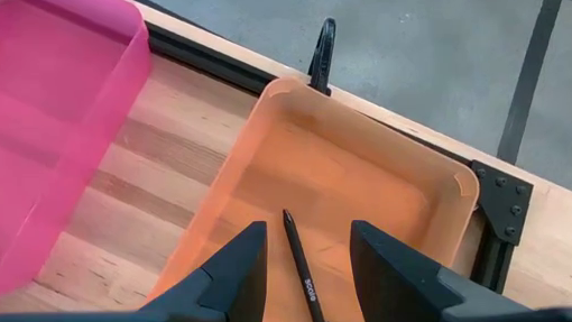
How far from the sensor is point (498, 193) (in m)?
0.334

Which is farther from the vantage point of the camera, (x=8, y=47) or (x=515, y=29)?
(x=515, y=29)

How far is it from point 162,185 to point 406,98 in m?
1.232

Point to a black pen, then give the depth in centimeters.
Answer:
[305,285], 31.3 centimeters

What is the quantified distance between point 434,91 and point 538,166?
0.485 meters

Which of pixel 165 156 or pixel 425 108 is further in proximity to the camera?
pixel 425 108

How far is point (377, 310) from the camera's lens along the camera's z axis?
0.274ft

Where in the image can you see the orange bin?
(249, 149)

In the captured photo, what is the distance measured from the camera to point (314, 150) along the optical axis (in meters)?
0.350

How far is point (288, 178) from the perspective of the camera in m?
0.343

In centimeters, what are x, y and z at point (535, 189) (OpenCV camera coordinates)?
(25.1, 2.9, 36.8)

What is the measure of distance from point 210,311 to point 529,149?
164.8cm

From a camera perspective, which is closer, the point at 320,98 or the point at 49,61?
the point at 320,98

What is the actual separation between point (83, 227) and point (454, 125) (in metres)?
1.364

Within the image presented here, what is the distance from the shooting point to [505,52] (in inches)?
59.61

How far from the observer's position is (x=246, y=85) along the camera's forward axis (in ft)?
1.161

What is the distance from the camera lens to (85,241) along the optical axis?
12.24 inches

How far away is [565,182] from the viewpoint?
138.2cm

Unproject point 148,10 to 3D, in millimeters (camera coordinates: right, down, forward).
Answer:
(-135, -147, 358)
